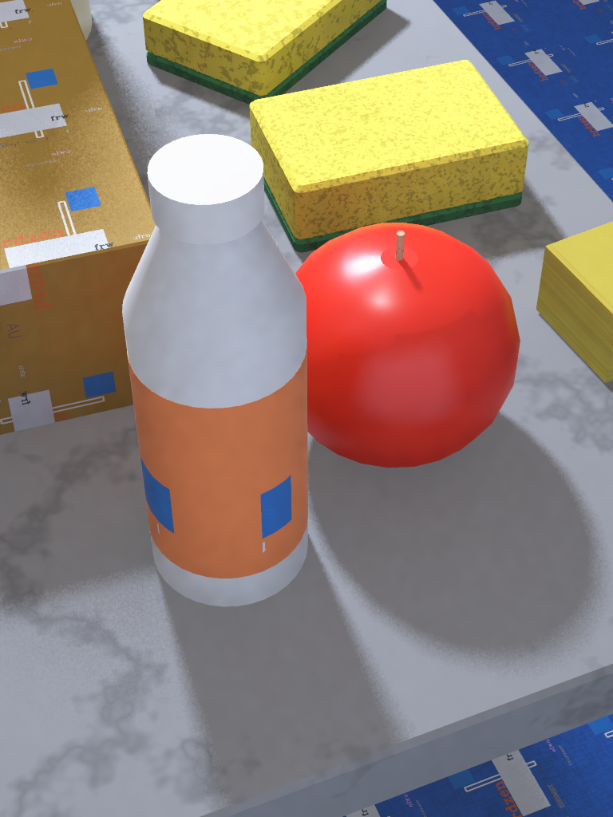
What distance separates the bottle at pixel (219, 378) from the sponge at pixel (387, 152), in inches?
8.5 inches.
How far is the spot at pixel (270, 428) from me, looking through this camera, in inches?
16.6 inches.
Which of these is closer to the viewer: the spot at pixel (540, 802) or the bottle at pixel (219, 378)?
The bottle at pixel (219, 378).
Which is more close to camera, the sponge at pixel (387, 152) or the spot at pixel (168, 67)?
The sponge at pixel (387, 152).
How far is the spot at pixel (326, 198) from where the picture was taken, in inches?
22.8 inches.
